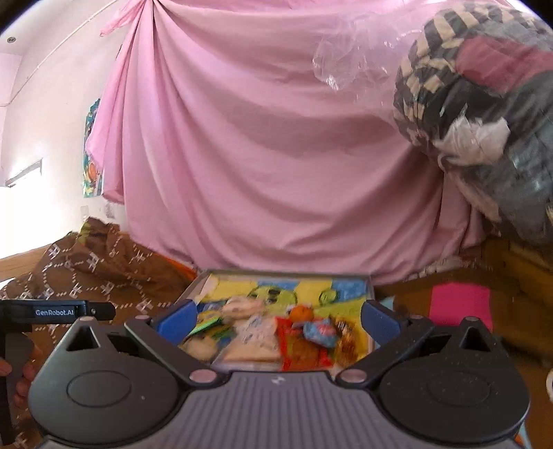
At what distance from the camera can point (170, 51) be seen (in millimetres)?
530

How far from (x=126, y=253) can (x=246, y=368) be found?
1.189ft

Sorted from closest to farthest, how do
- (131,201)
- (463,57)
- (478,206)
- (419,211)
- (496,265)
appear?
(463,57), (478,206), (496,265), (419,211), (131,201)

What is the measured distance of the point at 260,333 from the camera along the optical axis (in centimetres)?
35.2

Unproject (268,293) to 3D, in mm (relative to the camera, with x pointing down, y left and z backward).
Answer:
(107, 20, -505)

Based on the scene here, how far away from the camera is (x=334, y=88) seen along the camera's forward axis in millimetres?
430

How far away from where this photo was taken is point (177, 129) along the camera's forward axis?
0.56 meters

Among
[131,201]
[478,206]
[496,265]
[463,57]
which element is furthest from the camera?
[131,201]

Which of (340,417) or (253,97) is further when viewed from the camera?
(253,97)

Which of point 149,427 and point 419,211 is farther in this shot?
point 419,211

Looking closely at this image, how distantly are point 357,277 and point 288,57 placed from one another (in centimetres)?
50.8

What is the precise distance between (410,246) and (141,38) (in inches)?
36.75

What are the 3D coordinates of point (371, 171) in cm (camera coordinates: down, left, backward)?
(-13.7, -18.7, -47.9)

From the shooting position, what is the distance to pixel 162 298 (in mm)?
449

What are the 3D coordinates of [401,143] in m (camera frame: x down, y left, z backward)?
(-0.196, -0.250, -0.454)

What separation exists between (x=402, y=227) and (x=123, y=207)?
77.0 cm

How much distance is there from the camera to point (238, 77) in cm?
51.7

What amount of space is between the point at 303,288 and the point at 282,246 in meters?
0.09

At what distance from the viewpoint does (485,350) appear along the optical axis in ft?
0.19

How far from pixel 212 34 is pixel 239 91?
21.6cm

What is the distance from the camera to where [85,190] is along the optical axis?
0.77 metres

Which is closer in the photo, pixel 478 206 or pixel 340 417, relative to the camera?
pixel 340 417

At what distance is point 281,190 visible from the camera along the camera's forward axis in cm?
52.3
